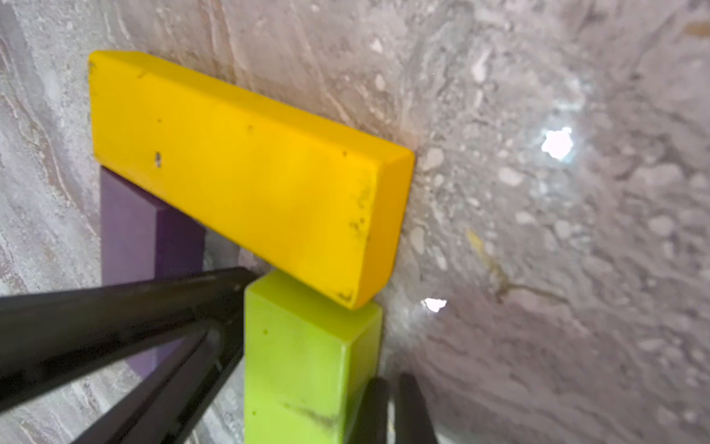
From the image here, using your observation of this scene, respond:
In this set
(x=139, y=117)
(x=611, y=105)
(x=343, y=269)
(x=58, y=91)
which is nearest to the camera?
(x=611, y=105)

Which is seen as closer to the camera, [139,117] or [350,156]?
[350,156]

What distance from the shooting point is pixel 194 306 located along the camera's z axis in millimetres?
103

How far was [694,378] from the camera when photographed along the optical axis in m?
0.066

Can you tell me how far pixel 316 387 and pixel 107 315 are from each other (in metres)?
0.045

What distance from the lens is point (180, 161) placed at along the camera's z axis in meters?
0.099

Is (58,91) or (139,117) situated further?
(58,91)

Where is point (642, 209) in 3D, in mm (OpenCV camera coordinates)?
(46, -2, 63)

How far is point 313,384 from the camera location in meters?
0.095

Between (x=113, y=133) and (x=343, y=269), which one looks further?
(x=113, y=133)

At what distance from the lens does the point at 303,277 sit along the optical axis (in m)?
0.087

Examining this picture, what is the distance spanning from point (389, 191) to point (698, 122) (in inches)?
1.94

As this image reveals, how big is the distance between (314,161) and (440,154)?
0.080 ft

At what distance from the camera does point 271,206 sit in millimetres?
87

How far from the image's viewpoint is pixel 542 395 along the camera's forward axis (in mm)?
82

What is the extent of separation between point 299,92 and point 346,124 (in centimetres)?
1.4

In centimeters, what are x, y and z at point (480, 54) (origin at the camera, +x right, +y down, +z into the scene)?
(2.3, -2.8, 6.9)

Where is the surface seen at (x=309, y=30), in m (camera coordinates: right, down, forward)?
(-0.010, -0.040, 0.087)

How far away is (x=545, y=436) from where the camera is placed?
0.085 m

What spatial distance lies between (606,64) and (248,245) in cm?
7.7

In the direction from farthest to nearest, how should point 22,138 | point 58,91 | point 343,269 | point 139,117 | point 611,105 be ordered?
point 22,138 → point 58,91 → point 139,117 → point 343,269 → point 611,105

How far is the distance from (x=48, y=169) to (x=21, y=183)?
30mm

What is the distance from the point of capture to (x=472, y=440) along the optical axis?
9.5 centimetres
